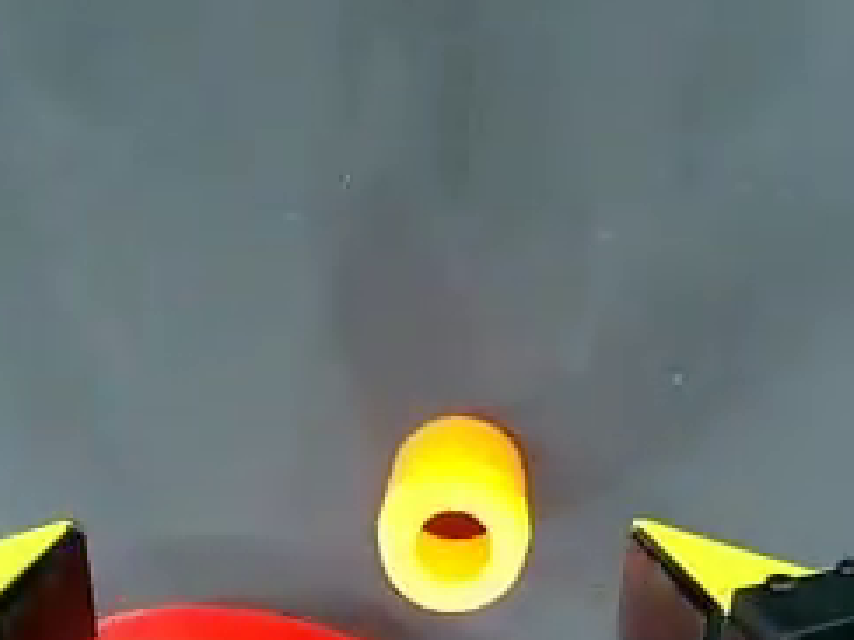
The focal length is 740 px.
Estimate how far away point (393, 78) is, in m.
0.184
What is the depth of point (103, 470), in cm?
18.8
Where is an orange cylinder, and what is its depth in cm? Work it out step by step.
Pixel: (460, 512)
Opposite edges: (379, 514), (526, 514)
Span in pixels = 526 - 379 = 147 px
Real span: about 2.6 cm
Depth = focal length * real span / span in pixels = 740 * 2.6 / 147 = 13.1 cm
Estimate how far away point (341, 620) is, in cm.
17.6
